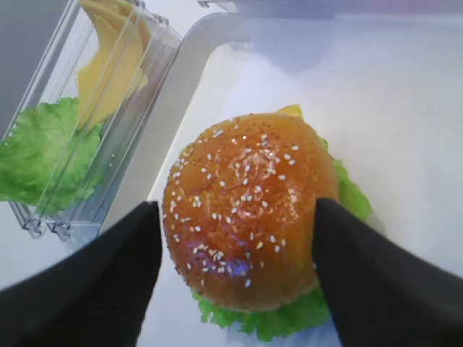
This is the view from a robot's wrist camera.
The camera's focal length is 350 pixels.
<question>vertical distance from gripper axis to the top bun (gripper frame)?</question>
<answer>0.7 centimetres up</answer>
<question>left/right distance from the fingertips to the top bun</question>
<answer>0.4 centimetres to the right</answer>
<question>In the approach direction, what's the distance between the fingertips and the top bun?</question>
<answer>2.4 centimetres</answer>
